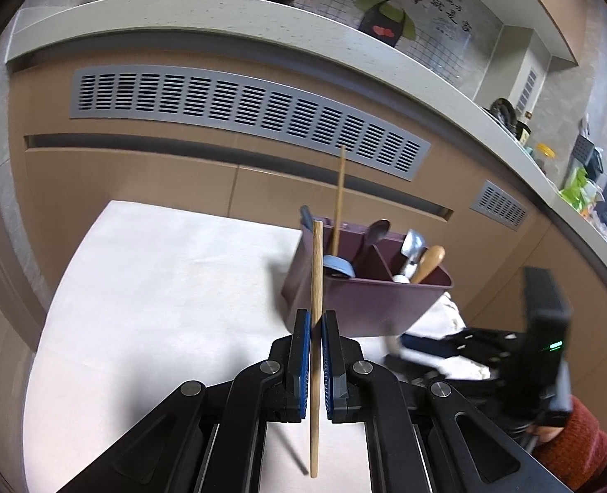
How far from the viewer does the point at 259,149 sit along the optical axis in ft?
1.128

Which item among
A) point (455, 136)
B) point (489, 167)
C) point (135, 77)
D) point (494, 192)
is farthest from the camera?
point (494, 192)

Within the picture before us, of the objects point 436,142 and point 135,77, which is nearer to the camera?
point 135,77

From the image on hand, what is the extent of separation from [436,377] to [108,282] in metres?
0.361

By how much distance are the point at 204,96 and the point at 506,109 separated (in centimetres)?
62.8

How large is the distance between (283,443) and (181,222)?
324 millimetres

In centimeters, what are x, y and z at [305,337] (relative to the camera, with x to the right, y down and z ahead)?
(0.1, 3.6, 9.5)

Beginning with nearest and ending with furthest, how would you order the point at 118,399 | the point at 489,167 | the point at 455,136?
1. the point at 118,399
2. the point at 455,136
3. the point at 489,167

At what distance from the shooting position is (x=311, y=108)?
1.034 feet

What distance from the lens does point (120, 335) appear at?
19.8 cm

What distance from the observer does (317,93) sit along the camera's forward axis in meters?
0.302

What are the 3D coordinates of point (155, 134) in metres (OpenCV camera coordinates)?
(-0.212, -0.160, 0.293)

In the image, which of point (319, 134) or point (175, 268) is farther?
point (319, 134)

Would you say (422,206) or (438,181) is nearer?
(438,181)

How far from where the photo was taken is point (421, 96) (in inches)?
11.60

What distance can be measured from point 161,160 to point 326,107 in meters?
0.251

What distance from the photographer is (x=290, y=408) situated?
0.210 feet

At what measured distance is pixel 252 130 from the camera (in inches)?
12.74

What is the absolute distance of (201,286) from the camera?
28.6cm

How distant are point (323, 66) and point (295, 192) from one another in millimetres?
201

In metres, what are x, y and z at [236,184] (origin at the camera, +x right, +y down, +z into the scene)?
(-0.104, -0.094, 0.374)

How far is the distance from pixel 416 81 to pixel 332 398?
0.382 meters

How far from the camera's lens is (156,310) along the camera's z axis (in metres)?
0.237
